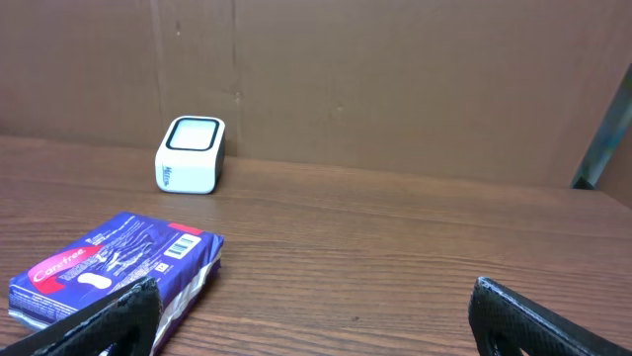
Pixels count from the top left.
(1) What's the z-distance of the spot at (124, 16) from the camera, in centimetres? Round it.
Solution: About 55 cm.
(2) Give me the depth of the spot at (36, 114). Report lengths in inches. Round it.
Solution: About 25 in.
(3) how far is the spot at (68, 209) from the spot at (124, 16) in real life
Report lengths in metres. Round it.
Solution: About 0.34 m.
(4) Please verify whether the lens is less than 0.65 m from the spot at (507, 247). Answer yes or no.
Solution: Yes.
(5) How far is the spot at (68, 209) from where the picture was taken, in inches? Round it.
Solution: About 17 in.
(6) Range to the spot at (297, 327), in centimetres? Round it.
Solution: About 30 cm.
